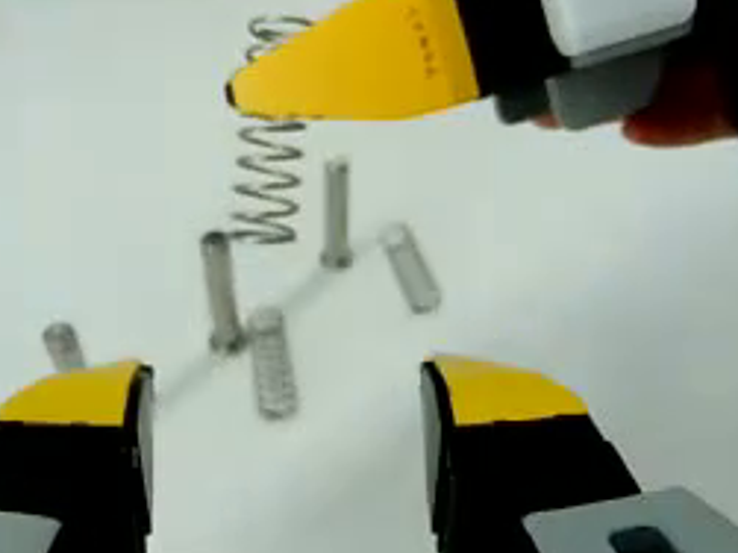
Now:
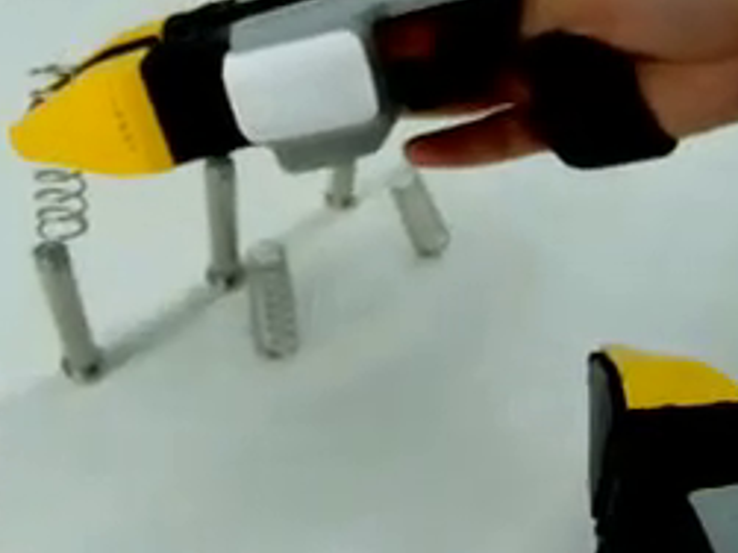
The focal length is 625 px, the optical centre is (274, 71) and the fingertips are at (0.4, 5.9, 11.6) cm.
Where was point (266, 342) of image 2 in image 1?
[267, 404]
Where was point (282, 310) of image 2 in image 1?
[282, 372]
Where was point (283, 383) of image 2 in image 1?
[287, 442]
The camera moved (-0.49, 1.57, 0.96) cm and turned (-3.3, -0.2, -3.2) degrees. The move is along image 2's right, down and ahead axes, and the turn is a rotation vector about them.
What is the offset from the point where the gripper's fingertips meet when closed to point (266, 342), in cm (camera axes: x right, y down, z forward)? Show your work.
In image 1: (267, 404)
Lens distortion: too large to triangulate
Estimated depth ≈ 21.1 cm
Right of the camera ≈ -0.3 cm
Down from the camera ≈ 9.8 cm
Offset = (right, down, depth) − fingertips = (-0.3, 9.8, 21.1) − (0.4, 5.9, 11.6) = (-0.7, 3.9, 9.5) cm
Is that point where the fingertips would close? no
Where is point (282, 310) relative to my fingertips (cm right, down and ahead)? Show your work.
In image 1: (282, 372)
Lens distortion: too large to triangulate
Estimated depth ≈ 22.5 cm
Right of the camera ≈ 0.3 cm
Down from the camera ≈ 9.1 cm
Offset = (right, down, depth) − fingertips = (0.3, 9.1, 22.5) − (0.4, 5.9, 11.6) = (-0.1, 3.2, 10.9) cm
Is that point where the fingertips would close? no
